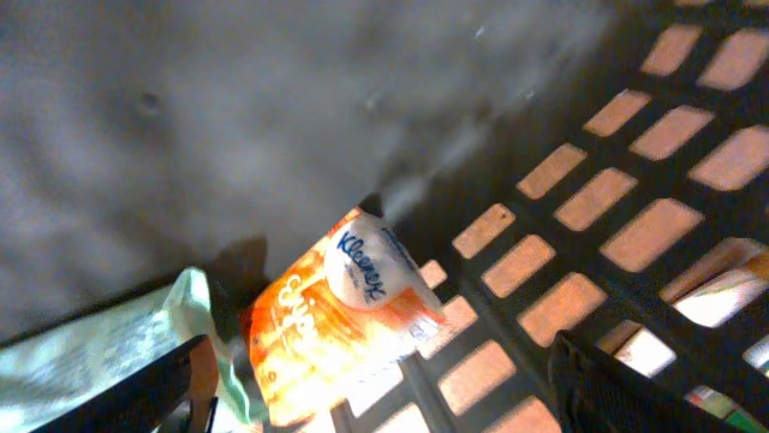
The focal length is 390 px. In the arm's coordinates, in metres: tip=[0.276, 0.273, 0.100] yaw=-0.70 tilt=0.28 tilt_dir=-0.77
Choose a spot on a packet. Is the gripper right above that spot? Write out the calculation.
Packet: at (343, 316)
Going straight down, the gripper lands at: (330, 212)
Error right in the image ≈ -0.003 m
Error up in the image ≈ -0.024 m
Image right, in the arm's axes = (cos(yaw), sin(yaw)) = (cos(-0.70), sin(-0.70)) = (0.765, -0.644)
Image up, in the arm's axes = (-sin(yaw), cos(yaw)) = (0.644, 0.765)
Move = error right · image right + error up · image up = -0.003 · (0.765, -0.644) + (-0.024) · (0.644, 0.765) = (-0.018, -0.016) m
New position = tip + move = (0.276, 0.273) + (-0.018, -0.016) = (0.258, 0.257) m
Distance to move = √((-0.018)² + (-0.016)²) = 0.024 m
Lined up (within 0.02 m)? 0.024 ≥ 0.02, so no
